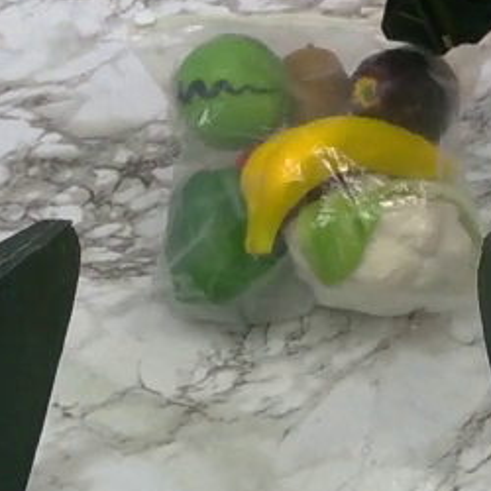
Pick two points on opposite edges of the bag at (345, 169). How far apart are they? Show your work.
True size ≈ 19.6 cm
Endpoints: (175, 169), (460, 169)
Size in pixels = 460 - 175 = 285 px
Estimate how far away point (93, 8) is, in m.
0.730
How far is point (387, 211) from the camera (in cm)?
46.3
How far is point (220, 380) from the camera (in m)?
0.494
